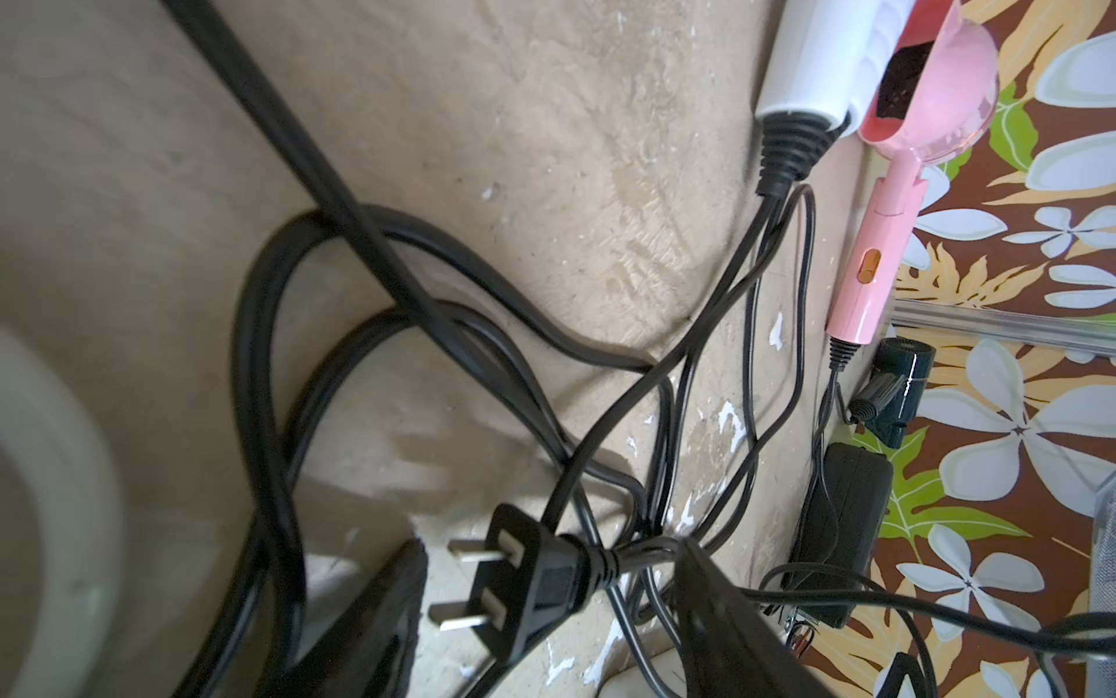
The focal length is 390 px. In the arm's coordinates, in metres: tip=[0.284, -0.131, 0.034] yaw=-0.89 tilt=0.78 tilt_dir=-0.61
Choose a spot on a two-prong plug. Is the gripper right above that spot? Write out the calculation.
Two-prong plug: pixel (525, 582)
Spot straight below the gripper: (554, 563)
Error right in the image ≈ -0.011 m
Error up in the image ≈ 0.004 m
Image right, in the arm's axes = (cos(yaw), sin(yaw)) = (cos(-0.89), sin(-0.89)) = (0.629, -0.777)
Image up, in the arm's axes = (-sin(yaw), cos(yaw)) = (0.777, 0.629)
Move = error right × image right + error up × image up = -0.011 × (0.629, -0.777) + 0.004 × (0.777, 0.629) = (-0.004, 0.011) m
New position = tip + move = (0.284, -0.131) + (-0.004, 0.011) = (0.280, -0.120) m
Distance to move = √((-0.004)² + 0.011²) = 0.012 m
Lined up (within 0.02 m)? 0.012 < 0.02, so yes
